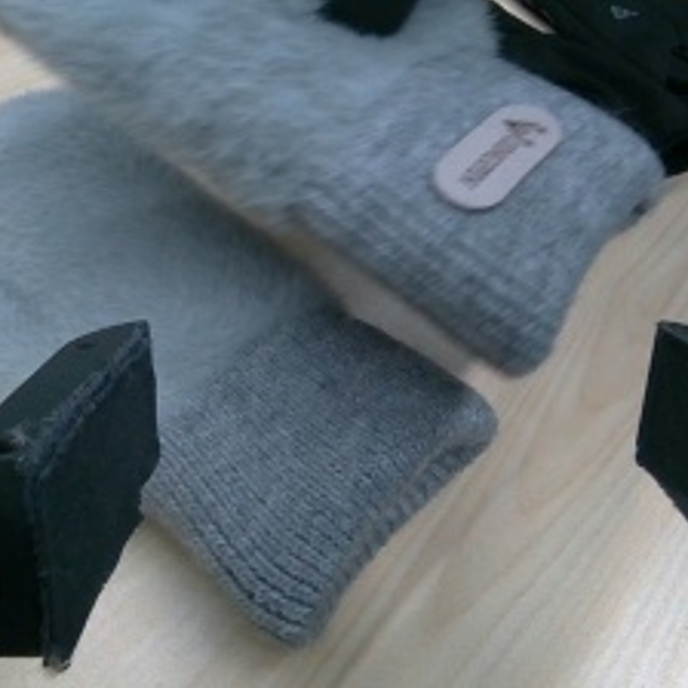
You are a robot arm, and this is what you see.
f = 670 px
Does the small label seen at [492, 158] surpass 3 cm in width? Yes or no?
No
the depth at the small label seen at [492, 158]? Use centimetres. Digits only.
15.0
